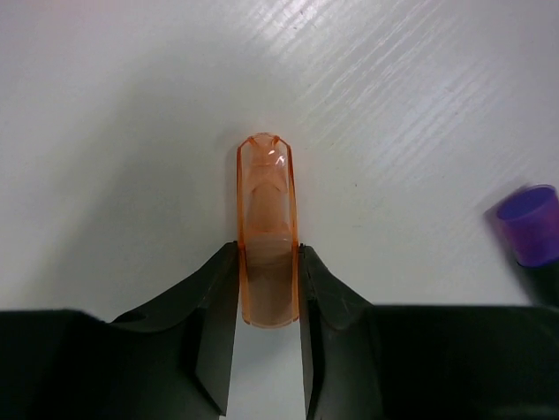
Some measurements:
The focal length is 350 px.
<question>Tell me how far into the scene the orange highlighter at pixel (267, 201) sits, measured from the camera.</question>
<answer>Approx. 13.0 cm.</answer>
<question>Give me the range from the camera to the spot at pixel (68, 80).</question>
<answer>Approx. 12.5 cm.</answer>
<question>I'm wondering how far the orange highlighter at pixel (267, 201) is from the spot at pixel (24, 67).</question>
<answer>Approx. 9.8 cm.</answer>
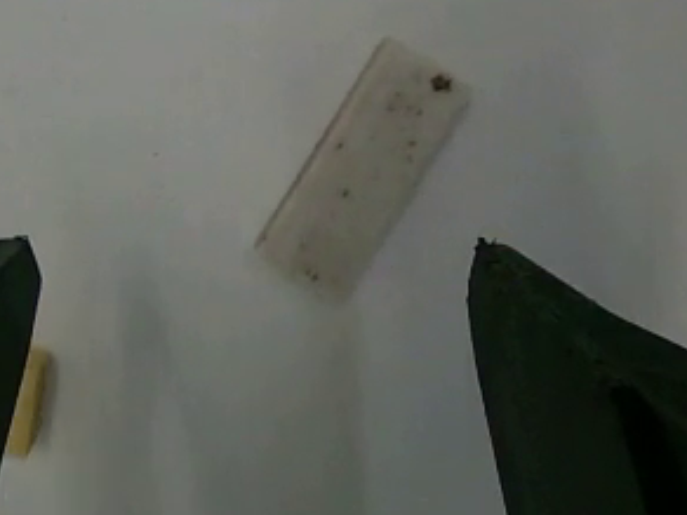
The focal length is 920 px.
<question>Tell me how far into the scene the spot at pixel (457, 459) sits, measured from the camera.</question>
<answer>Approx. 22.2 cm.</answer>
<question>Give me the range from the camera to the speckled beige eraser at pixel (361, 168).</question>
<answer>Approx. 19.7 cm.</answer>
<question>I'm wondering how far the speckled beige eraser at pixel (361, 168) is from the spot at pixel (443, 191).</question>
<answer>Approx. 1.9 cm.</answer>
